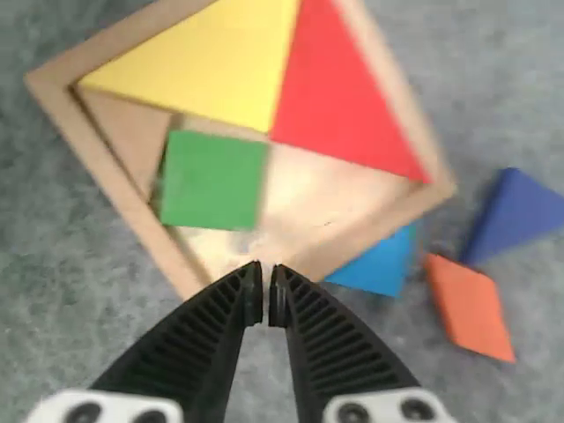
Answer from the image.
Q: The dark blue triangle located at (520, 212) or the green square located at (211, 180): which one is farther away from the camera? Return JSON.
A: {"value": "dark blue triangle"}
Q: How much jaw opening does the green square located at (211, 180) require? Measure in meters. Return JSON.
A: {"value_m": 0.038}
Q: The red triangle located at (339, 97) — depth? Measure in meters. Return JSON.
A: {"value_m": 0.157}
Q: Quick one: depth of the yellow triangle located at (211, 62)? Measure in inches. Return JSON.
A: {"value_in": 5.8}
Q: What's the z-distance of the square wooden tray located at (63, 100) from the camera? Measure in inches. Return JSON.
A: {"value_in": 5.5}
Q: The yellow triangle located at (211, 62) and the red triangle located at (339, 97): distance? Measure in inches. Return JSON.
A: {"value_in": 2.0}
